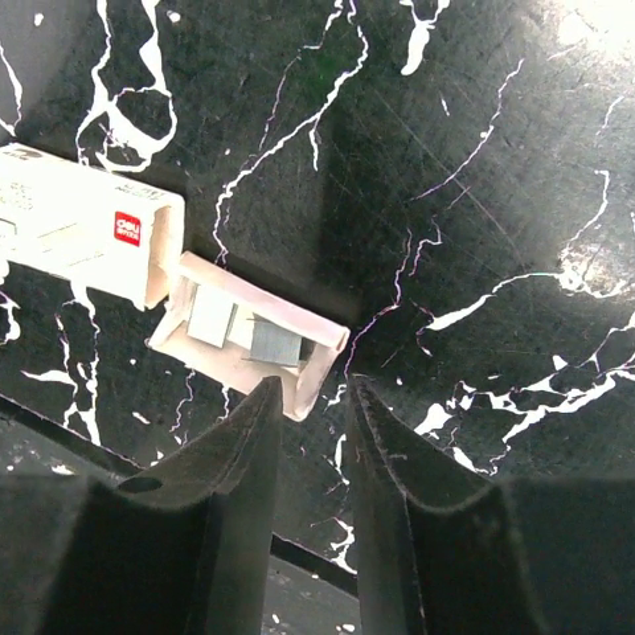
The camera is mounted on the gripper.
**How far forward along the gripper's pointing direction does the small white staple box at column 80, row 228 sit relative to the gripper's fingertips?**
roughly 29 mm

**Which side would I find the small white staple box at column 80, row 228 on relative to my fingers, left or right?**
left

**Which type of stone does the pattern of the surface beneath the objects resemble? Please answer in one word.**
Marble

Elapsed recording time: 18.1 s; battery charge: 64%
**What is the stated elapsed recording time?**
The elapsed recording time is 18.1 s.

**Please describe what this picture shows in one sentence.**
Two dark gripper fingers point towards an open, pale cardboard tray holding small rectangular items, beside a white box sleeve on a black surface with white veins.

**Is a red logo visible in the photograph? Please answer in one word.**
Yes

